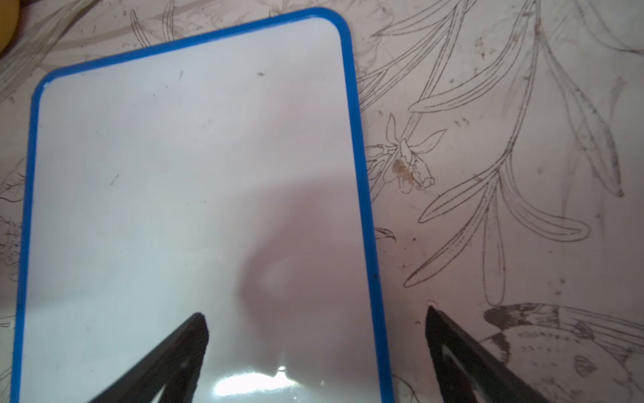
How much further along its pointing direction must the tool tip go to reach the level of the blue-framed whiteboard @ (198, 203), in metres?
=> ~0.051 m
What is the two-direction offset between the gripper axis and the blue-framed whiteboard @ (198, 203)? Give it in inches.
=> left 2.7 in and up 1.1 in
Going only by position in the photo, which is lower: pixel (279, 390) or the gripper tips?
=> pixel (279, 390)
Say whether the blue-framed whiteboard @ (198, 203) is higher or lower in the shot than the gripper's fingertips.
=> higher
